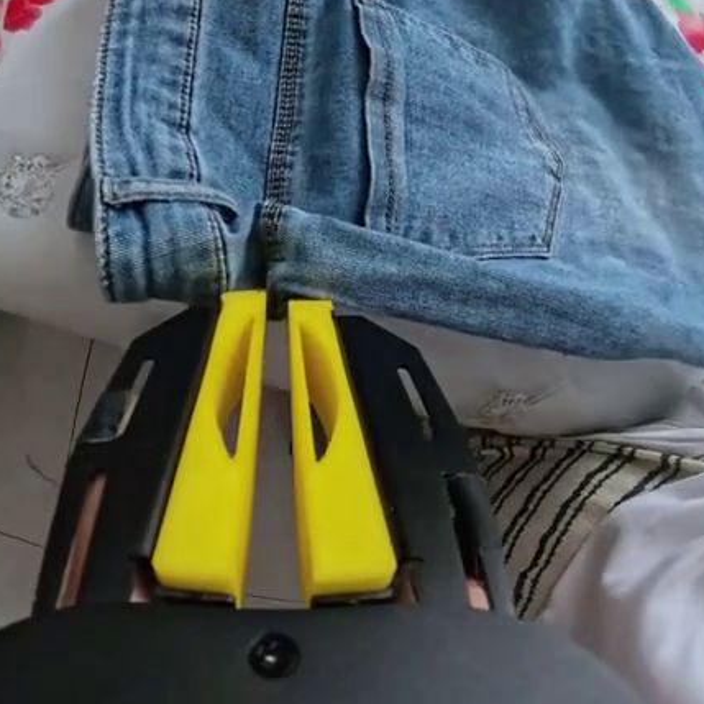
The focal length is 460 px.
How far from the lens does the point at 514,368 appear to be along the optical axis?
253 mm

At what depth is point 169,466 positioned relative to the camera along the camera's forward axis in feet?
0.243

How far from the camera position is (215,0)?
15.8 cm

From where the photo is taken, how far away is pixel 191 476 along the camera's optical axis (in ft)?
0.243

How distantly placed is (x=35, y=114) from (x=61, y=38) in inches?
1.94

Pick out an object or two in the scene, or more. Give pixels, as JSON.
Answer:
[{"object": "blue jeans", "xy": [460, 153]}]

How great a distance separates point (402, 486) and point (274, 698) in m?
0.040

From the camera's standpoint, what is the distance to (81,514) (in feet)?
0.213

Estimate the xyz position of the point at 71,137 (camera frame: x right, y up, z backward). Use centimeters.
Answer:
(-13.4, 10.2, -17.9)

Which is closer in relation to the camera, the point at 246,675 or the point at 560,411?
the point at 246,675

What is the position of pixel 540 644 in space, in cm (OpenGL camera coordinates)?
(2.6, -4.0, -5.4)

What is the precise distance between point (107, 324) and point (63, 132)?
0.100 metres

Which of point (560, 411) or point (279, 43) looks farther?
point (560, 411)

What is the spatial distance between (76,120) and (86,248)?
0.066 m

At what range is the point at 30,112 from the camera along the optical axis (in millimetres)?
172

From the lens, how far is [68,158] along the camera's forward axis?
0.587 feet

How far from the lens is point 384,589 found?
6.7 centimetres

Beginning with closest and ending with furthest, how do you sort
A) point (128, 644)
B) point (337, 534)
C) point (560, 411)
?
point (128, 644) < point (337, 534) < point (560, 411)
